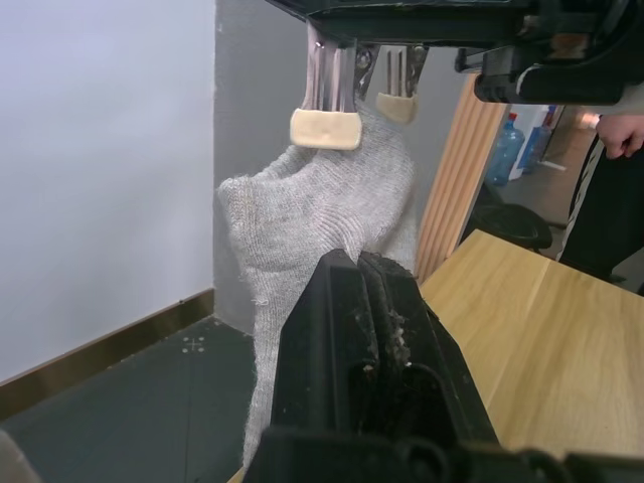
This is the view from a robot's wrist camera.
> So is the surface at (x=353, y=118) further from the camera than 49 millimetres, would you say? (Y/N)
Y
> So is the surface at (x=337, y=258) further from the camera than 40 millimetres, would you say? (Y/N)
Y
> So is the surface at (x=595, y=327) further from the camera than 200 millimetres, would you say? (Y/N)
Y
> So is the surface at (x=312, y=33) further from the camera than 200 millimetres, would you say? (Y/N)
N
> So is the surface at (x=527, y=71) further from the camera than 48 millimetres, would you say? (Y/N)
Y
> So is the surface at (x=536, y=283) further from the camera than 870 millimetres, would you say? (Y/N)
N
